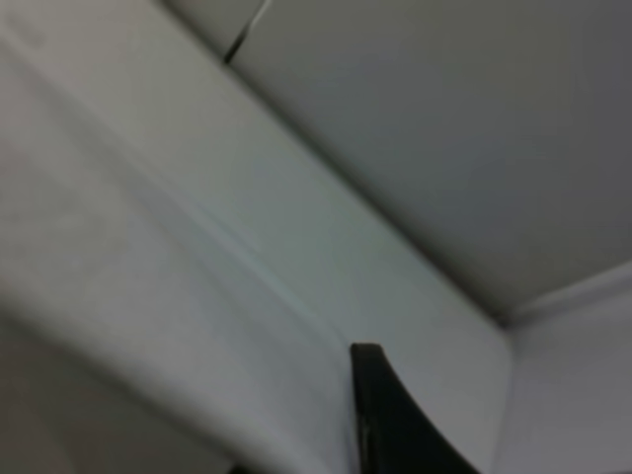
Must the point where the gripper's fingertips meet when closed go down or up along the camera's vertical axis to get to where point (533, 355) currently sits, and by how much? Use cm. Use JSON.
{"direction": "down", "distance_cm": 7.6}

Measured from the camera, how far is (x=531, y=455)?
49.9 centimetres

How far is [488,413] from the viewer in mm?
513

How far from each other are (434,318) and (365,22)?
0.256m

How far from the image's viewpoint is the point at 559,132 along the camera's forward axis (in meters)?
0.473

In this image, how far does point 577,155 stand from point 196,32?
33.2 cm

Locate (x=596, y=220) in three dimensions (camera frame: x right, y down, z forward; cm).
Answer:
(24.5, -1.8, 52.0)

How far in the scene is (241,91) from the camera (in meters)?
0.491

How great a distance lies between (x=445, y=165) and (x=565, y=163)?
3.84 inches

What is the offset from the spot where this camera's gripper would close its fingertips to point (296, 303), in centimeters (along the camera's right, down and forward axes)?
(-1.7, 1.6, 32.4)

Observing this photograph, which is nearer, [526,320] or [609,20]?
[609,20]

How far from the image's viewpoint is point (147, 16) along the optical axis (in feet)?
1.519

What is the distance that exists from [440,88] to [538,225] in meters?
0.161

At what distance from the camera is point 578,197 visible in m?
0.509

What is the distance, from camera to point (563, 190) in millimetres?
510

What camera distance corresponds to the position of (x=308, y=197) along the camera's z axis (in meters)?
0.494

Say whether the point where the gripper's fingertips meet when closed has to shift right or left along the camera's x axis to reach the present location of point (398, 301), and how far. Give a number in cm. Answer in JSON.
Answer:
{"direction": "right", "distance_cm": 6.8}

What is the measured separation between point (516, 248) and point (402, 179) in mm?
129

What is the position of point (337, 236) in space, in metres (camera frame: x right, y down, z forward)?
(0.020, -0.004, 0.496)

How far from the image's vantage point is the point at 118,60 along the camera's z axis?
432 mm

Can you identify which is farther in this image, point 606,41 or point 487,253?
point 487,253

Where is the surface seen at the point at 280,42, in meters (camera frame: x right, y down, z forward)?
(-0.028, -0.167, 0.505)

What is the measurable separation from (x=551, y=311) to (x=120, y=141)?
436 mm

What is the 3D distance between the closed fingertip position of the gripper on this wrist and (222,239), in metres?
0.315

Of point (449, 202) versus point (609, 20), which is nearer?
point (609, 20)
